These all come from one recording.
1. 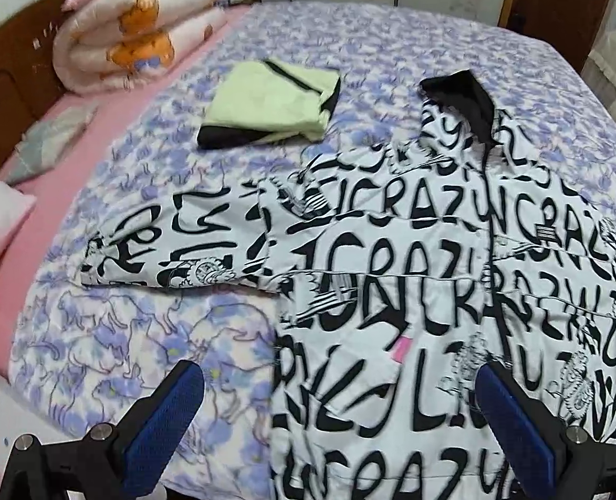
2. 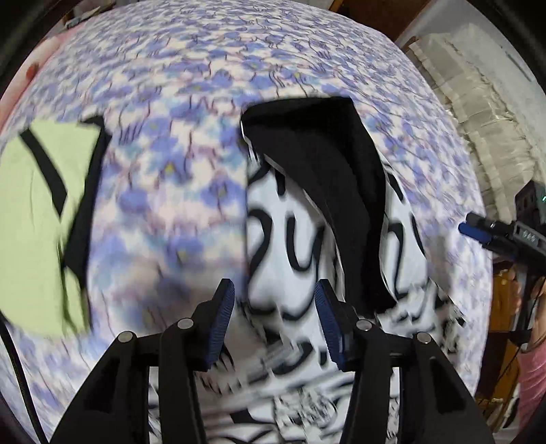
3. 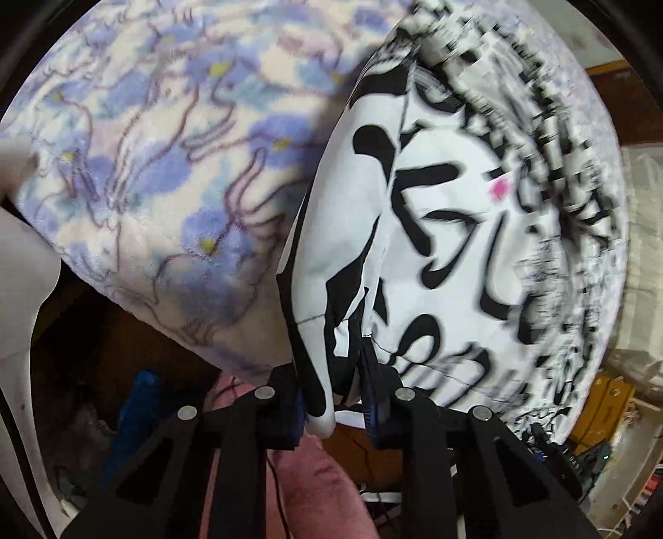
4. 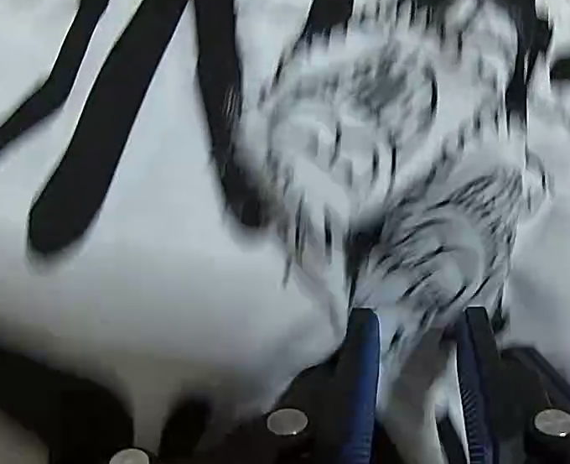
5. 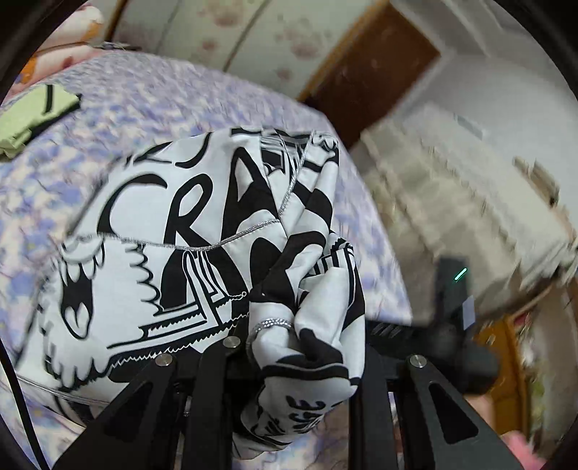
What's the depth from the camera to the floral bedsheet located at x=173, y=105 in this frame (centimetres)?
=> 51.8 cm
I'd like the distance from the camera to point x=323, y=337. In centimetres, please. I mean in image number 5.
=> 6.9 cm
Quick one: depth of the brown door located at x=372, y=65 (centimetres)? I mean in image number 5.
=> 194.7 cm
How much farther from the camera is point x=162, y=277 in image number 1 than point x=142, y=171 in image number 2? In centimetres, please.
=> 22.2 cm
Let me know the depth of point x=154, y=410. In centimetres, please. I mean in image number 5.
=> 4.2 cm
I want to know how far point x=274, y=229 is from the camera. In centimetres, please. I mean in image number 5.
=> 14.4 cm
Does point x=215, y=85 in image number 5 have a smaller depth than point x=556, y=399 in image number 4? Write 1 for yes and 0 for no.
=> 0
